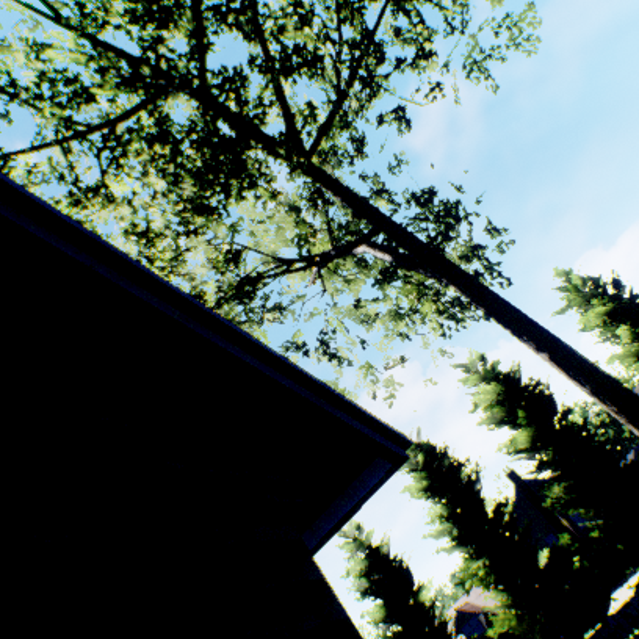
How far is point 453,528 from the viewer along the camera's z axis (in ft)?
71.7

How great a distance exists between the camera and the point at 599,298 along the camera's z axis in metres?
22.0

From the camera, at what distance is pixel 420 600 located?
22230 millimetres

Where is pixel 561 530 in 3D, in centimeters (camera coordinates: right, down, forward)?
(2161, 1874, 4255)

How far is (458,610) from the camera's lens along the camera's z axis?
45.1 meters

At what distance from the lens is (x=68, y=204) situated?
16259mm

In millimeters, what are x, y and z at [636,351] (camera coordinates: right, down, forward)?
(14155, 1443, 21127)

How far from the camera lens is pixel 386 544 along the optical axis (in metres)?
23.0

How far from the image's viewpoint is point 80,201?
1487 centimetres

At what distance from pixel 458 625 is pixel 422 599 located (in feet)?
93.7

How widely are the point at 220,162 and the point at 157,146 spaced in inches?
66.3

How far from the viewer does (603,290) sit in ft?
73.5

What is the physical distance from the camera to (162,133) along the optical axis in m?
12.0

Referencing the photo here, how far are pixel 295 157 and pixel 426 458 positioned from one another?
1635 centimetres

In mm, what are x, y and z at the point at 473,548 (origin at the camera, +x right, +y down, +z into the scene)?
(6847, 10090, 21357)
